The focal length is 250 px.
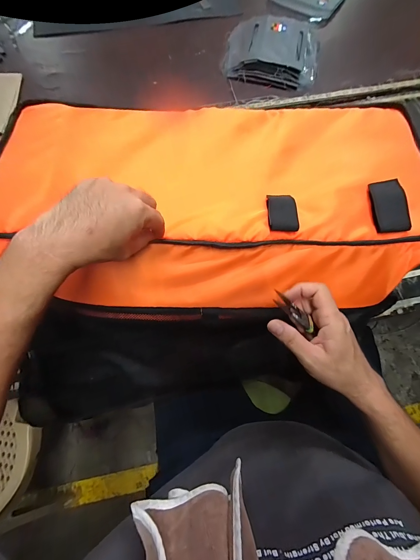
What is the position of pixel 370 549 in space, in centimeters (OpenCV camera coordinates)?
(11.2, 18.8, 17.7)

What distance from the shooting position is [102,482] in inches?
40.86

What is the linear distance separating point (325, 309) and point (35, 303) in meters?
0.31

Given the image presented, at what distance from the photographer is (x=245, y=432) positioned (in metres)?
0.41

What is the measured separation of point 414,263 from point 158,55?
0.92 metres

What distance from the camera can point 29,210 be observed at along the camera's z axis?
356 mm

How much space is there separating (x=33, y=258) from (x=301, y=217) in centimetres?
34.3

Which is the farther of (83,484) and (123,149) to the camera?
(83,484)

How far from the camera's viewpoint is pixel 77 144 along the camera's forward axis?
40.6 cm

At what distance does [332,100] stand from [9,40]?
1009mm

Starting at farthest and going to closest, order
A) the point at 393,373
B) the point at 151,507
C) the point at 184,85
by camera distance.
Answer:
the point at 393,373
the point at 184,85
the point at 151,507

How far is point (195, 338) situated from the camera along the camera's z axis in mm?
555

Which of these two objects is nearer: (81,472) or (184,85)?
(184,85)

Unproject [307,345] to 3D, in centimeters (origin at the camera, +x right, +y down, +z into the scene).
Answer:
(11.6, 7.9, 30.4)

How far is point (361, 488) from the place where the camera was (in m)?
0.27

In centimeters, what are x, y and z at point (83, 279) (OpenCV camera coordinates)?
(-18.6, -0.1, 37.4)

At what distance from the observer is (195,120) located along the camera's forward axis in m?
0.43

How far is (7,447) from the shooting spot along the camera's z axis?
70.4 cm

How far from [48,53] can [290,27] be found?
75.5 centimetres

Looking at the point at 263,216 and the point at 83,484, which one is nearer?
the point at 263,216

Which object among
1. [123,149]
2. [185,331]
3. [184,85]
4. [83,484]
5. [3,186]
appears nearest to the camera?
[3,186]

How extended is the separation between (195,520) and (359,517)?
5.85 inches

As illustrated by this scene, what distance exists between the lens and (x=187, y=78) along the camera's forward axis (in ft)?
2.42
